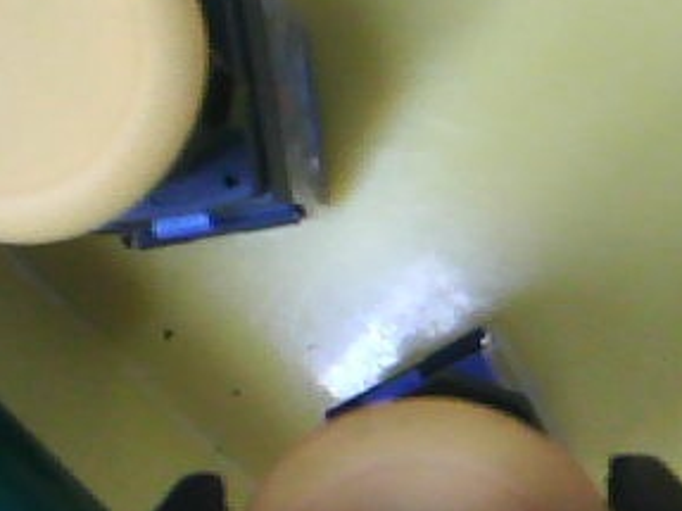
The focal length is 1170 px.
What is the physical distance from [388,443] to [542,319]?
9.2 centimetres

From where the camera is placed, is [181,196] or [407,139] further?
[407,139]

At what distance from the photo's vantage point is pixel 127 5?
0.398 ft

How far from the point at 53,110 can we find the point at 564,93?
0.305ft

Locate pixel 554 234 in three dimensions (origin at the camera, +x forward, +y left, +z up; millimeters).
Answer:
(188, -35, 3)

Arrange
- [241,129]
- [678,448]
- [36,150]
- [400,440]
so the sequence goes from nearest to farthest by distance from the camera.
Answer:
[400,440] < [36,150] < [241,129] < [678,448]

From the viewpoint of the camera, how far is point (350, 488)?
0.325 feet

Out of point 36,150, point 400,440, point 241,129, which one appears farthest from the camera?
point 241,129

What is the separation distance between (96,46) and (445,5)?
84 millimetres

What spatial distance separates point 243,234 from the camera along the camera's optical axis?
19.8cm

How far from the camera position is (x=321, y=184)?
0.192 meters

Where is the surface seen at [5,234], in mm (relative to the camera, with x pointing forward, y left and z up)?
(126, 35, 2)

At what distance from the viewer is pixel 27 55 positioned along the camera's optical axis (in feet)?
0.404

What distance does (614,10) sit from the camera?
0.186 meters

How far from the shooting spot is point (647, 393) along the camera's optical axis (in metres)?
0.185

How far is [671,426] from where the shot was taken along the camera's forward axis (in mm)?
185

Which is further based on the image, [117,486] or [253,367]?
[253,367]

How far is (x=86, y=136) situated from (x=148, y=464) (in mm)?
75

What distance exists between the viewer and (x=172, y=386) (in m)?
0.200

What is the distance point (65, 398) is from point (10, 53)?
72 mm

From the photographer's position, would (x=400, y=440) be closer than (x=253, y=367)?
Yes

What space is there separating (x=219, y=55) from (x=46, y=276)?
0.225 feet

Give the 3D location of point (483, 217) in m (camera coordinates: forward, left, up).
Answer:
(0.190, -0.023, 0.006)
